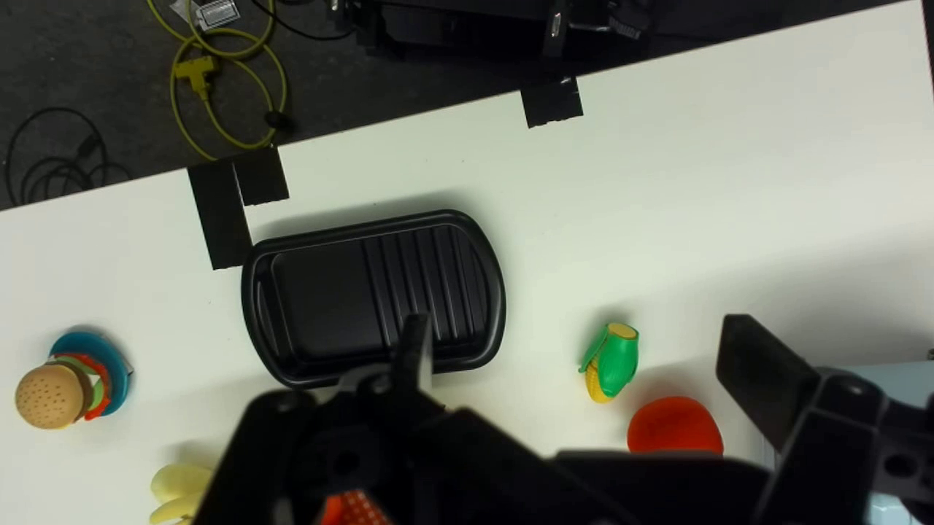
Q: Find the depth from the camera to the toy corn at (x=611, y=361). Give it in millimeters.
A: 471 mm.
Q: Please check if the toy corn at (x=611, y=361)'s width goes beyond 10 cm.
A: No.
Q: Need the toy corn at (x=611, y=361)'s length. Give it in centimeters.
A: 7.2 cm.
